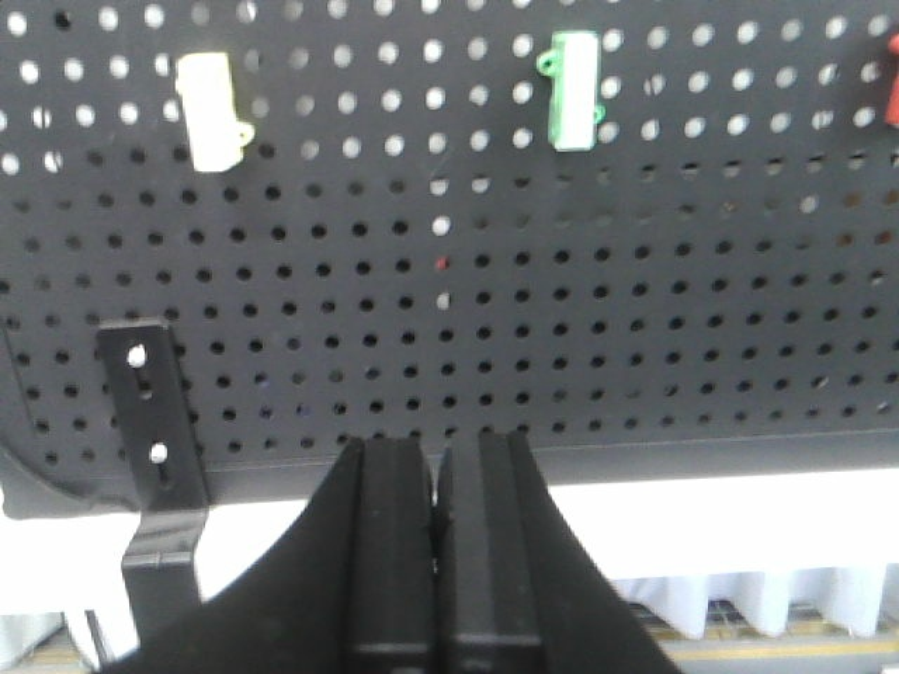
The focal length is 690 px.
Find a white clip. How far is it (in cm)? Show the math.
Position in the image: (219, 136)
Edges: (202, 52), (228, 169)
Size in the image = √((228 − 202)² + (169 − 52)²) = 120 px
Actual size ≈ 4.0 cm
Distance from the camera = focal length × actual size / size in the image = 690 × 4.0 / 120 = 23.0 cm
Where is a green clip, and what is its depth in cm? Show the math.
Position in the image: (569, 63)
Edges: (566, 30), (575, 151)
Size in the image = √((575 − 566)² + (151 − 30)²) = 121 px
Actual size ≈ 4.1 cm
Distance from the camera = focal length × actual size / size in the image = 690 × 4.1 / 121 = 23.4 cm
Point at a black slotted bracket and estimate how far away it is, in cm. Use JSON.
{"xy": [672, 291], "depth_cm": 28.4}
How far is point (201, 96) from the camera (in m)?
0.24
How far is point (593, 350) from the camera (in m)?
0.29
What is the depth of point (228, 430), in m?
0.30
